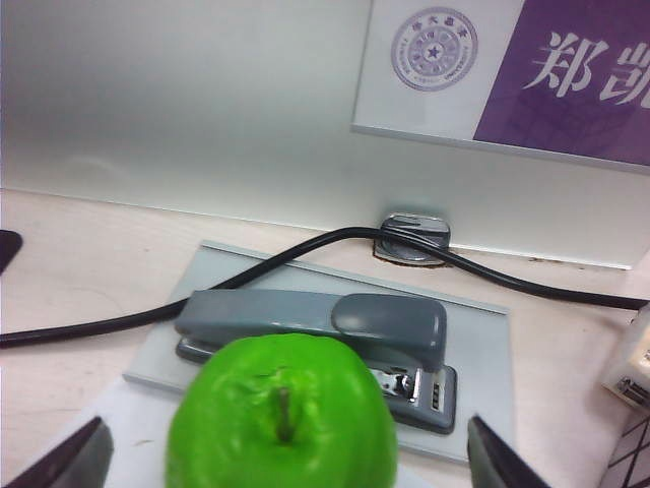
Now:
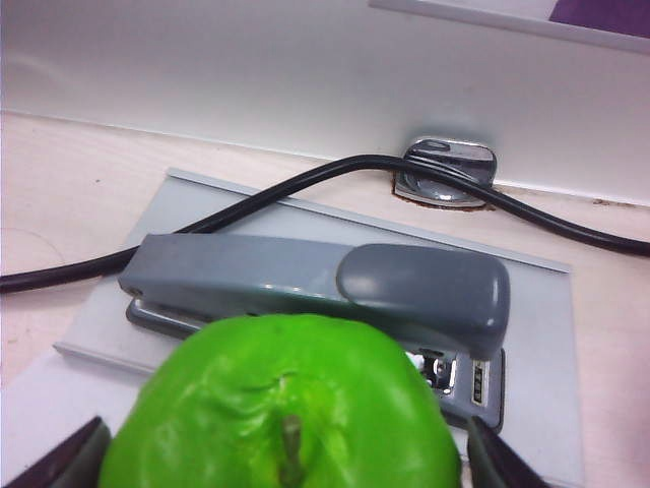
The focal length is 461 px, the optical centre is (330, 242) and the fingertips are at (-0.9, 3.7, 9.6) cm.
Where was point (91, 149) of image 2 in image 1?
[140, 226]
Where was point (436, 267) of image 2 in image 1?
[398, 309]
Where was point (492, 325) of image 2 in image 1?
[434, 346]
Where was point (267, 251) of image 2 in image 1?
[283, 300]
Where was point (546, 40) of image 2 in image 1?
[478, 152]
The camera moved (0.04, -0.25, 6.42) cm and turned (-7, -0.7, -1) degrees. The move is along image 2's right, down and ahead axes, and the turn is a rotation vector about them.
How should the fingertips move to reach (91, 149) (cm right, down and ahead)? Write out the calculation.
Match in image 1: (140, 226)
Lens distortion: small
Without the rotation = (140, 226) rotated by (7, 0.7, 1) degrees = (145, 166)
Disparity in x = 145 − 91 = 54 px
Pixels from centre = 145 − 330 = -185 px
Depth = (focal length × move right − pixels from centre × move ahead) / disparity = (461 × 0.04 − (-185) × 6.42) / 54 = (18.44 − (-1187.7)) / 54 = 1206.14 / 54 = 22.3 cm
Right of the camera = (x − centre x) × depth / focal length = (91 − 330) × 22.3 / 461 = -11.6 cm
Down from the camera = (y − centre y) × depth / focal length = (149 − 242) × 22.3 / 461 = -4.5 cm
Offset = (right, down, depth) − fingertips = (-11.6, -4.5, 22.3) − (-0.9, 3.7, 9.6) = (-10.7, -8.2, 12.7) cm
Would closing now pinch that exact spot? no
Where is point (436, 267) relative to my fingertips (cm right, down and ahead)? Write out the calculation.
Match in image 1: (398, 309)
Lens distortion: small
Without the rotation = (398, 309) rotated by (7, 0.7, 1) degrees = (402, 253)
Disparity in x = 402 − 436 = -34 px
Pixels from centre = 402 − 330 = 72 px
Depth = (focal length × move right − pixels from centre × move ahead) / disparity = (461 × 0.04 − 72 × 6.42) / (-34) = (18.44 − 462.24) / (-34) = -443.8 / (-34) = 13.1 cm
Right of the camera = (x − centre x) × depth / focal length = (436 − 330) × 13.1 / 461 = 3.0 cm
Down from the camera = (y − centre y) × depth / focal length = (267 − 242) × 13.1 / 461 = 0.7 cm
Offset = (right, down, depth) − fingertips = (3.0, 0.7, 13.1) − (-0.9, 3.7, 9.6) = (3.9, -3.0, 3.5) cm
Would closing now pinch that exact spot? no
